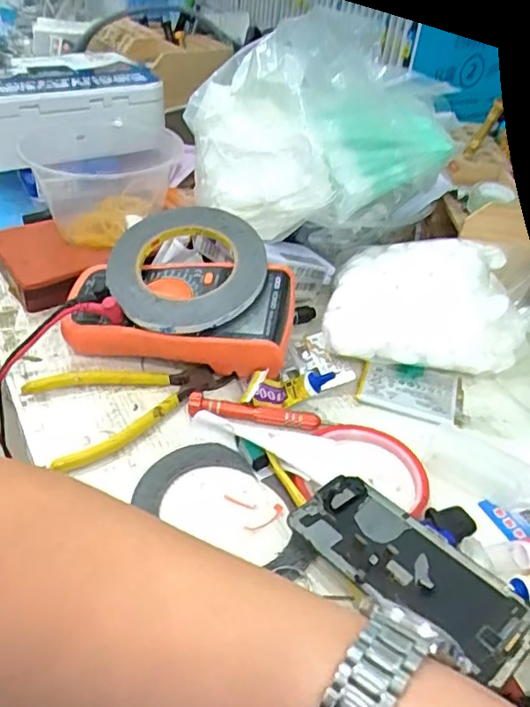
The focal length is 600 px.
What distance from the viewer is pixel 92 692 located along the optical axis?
228 mm

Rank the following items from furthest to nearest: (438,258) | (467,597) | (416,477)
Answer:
(438,258) → (416,477) → (467,597)

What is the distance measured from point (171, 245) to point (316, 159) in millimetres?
159

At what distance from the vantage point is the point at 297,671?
19.1cm

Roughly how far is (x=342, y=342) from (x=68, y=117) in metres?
0.407

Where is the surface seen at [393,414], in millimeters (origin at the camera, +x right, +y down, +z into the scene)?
(100, 47, 469)

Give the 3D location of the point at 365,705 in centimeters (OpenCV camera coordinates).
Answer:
(3.0, 10.6, 18.1)

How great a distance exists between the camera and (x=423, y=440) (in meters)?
0.448

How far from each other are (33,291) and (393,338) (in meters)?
0.309

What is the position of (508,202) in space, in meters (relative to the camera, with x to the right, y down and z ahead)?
(0.225, -0.139, 0.556)

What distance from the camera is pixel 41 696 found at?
241 mm

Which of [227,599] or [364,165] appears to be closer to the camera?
[227,599]

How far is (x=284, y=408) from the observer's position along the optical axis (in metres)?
0.450

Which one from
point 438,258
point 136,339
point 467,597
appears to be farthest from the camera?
point 438,258

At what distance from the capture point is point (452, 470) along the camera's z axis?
0.430m

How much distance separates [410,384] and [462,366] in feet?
0.156

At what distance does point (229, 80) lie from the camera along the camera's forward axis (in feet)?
1.889

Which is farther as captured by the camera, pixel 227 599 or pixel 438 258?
pixel 438 258

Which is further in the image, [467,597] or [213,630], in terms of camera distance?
[467,597]

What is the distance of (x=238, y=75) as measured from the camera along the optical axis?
1.873ft

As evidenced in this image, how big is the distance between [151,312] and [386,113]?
270mm

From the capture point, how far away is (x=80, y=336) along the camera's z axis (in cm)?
47.2

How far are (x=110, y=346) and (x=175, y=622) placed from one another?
295 mm
